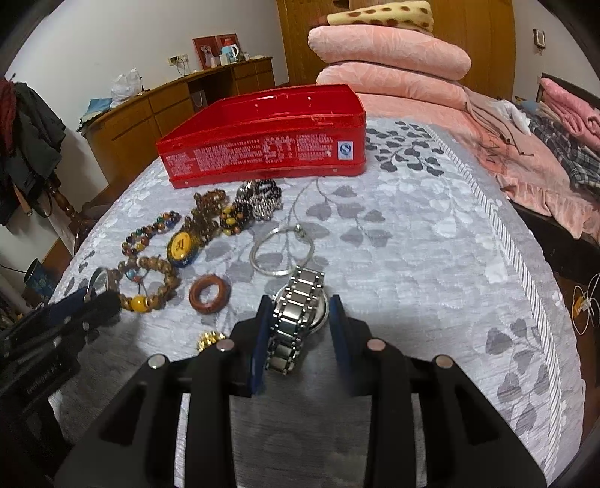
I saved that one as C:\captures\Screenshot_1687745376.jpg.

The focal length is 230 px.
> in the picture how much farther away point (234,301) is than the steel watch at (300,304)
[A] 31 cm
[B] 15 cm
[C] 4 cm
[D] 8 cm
[C]
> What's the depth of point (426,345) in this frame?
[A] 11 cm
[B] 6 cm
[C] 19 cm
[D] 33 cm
[A]
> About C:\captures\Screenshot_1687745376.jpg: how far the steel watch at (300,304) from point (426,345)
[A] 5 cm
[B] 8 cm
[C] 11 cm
[B]
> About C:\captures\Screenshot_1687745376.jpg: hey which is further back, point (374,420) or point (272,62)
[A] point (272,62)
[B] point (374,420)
[A]
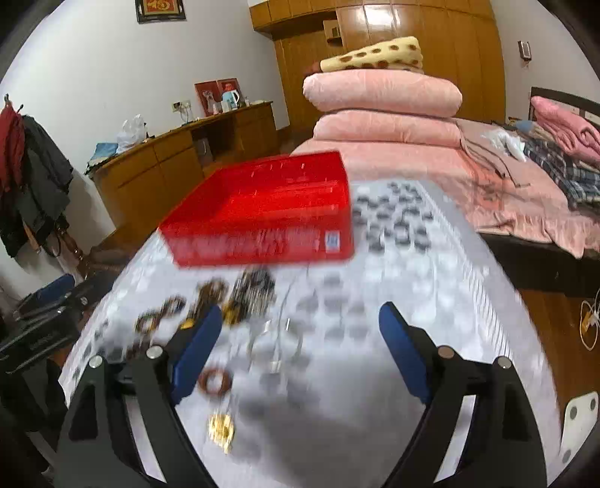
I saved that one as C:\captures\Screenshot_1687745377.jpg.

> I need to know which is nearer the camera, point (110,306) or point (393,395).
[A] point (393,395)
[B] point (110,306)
[A]
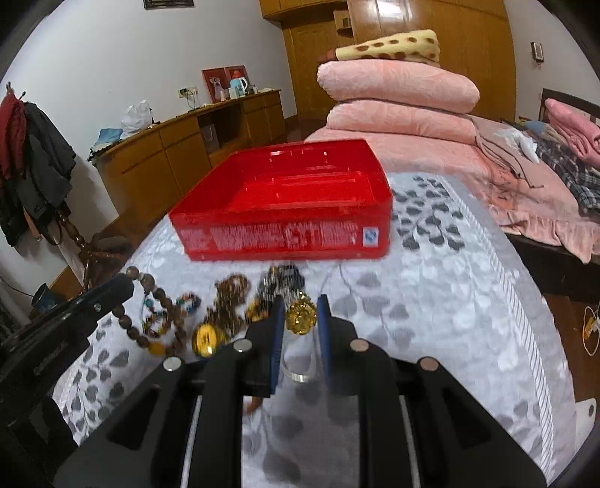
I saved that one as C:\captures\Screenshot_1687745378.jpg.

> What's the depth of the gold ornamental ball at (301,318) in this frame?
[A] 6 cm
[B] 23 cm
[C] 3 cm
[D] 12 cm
[D]
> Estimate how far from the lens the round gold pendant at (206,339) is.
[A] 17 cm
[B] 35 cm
[A]
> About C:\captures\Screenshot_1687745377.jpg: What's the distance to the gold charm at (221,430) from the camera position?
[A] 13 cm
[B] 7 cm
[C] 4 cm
[A]
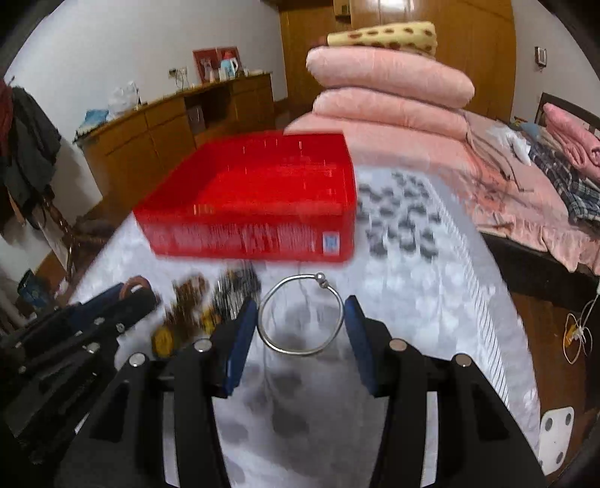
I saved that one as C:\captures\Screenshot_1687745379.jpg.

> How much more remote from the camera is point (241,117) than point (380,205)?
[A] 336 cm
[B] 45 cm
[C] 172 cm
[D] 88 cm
[C]
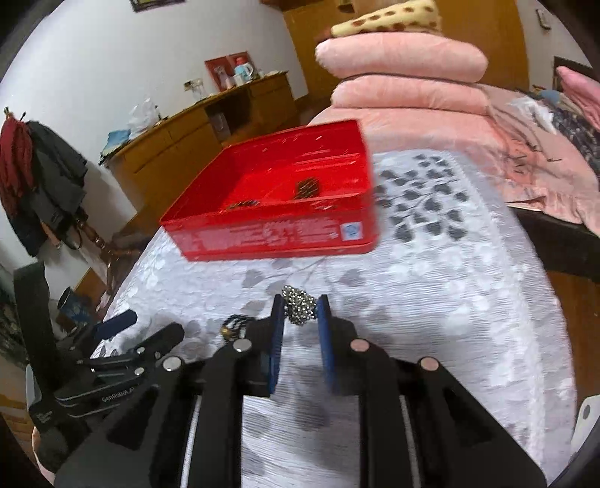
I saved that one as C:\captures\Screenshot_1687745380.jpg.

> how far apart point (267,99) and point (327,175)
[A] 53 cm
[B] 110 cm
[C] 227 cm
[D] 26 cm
[C]
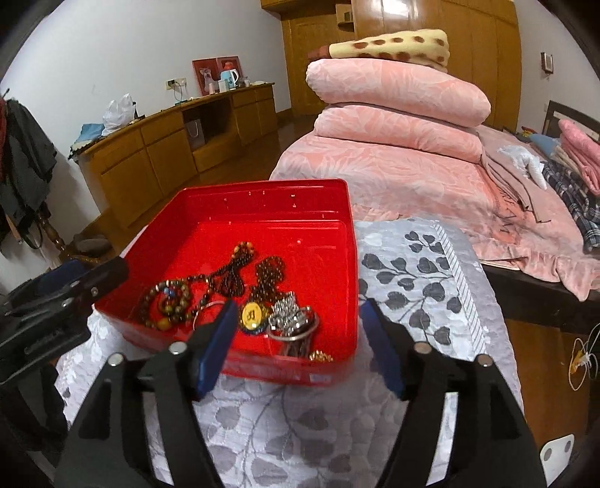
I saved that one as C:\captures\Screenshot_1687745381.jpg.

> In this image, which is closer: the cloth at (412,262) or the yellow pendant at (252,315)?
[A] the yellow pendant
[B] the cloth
[A]
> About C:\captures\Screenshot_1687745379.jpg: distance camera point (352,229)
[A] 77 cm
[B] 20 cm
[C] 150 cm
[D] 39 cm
[B]
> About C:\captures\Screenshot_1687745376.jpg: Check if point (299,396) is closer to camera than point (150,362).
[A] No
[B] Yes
[A]
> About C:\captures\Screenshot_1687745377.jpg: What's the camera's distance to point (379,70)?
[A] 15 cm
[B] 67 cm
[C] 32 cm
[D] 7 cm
[B]
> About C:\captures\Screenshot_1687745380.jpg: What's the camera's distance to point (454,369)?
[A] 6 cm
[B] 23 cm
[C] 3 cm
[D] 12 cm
[D]
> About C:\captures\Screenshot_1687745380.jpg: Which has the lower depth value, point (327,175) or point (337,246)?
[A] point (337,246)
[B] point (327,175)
[A]
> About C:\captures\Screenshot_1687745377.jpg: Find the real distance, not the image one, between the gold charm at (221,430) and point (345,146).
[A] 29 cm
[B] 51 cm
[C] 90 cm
[C]
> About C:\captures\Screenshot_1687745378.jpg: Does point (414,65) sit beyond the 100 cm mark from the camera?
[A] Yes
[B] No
[B]
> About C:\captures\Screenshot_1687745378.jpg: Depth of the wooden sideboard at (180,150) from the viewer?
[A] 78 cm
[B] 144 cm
[B]
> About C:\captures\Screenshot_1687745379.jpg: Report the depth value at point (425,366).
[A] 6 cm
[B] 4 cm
[A]
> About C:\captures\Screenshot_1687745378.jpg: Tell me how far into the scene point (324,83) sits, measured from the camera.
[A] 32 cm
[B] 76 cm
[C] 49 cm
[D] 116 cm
[B]
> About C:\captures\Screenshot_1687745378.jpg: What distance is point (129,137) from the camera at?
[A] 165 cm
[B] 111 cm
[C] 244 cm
[B]
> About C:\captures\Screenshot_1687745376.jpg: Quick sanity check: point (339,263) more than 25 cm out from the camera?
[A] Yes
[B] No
[B]
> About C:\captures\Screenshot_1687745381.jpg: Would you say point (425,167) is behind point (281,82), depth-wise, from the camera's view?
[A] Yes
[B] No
[B]
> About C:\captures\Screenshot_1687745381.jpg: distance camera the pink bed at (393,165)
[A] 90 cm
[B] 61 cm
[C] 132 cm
[B]
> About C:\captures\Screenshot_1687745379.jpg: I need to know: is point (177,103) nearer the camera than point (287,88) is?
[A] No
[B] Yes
[B]
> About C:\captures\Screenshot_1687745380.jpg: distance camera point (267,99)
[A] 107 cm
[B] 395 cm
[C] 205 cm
[C]
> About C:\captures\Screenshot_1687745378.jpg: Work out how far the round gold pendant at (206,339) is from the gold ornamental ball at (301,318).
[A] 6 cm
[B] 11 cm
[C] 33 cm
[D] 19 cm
[B]
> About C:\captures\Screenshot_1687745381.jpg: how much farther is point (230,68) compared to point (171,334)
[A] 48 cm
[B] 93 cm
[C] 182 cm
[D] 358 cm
[C]
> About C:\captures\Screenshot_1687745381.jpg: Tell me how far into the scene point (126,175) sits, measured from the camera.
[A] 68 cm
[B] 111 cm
[B]
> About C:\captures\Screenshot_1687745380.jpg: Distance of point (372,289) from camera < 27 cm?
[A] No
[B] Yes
[B]
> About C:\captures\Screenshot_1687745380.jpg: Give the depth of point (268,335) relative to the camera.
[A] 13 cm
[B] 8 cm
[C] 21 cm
[B]
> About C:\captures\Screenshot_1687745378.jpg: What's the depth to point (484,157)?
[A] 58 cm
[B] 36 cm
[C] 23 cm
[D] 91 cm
[A]
